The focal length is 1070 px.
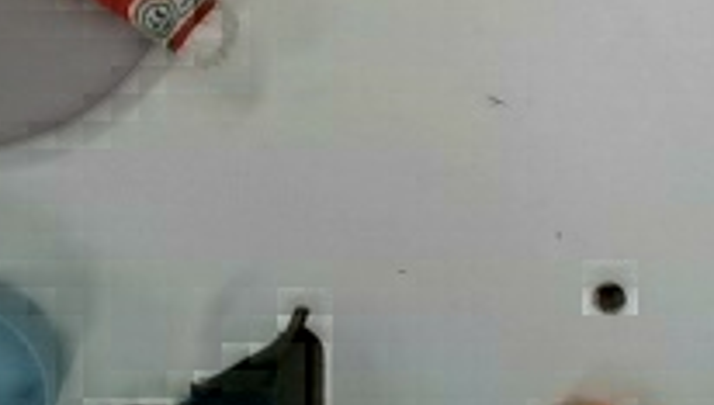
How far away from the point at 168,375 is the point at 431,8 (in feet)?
0.77

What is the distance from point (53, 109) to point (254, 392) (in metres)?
0.42

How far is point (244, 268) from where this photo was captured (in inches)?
22.10

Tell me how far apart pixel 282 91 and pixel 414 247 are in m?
0.11

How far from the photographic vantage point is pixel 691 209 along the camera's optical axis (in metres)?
0.56

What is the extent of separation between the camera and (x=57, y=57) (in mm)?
524

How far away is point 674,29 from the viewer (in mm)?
567

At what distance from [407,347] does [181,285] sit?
0.400 ft

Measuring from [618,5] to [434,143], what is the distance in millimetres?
121

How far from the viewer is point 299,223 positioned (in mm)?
560

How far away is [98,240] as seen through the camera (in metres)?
0.56

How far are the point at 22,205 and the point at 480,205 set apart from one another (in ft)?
0.79

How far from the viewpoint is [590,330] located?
558 mm

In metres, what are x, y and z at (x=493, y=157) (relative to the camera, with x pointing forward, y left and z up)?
(0.567, -0.073, 0.024)

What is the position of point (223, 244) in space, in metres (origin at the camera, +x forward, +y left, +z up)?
(0.561, 0.070, -0.022)

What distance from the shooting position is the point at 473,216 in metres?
0.56

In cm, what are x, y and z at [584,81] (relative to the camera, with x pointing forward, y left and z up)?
(56.8, -12.1, 6.5)

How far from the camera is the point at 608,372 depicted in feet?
1.82
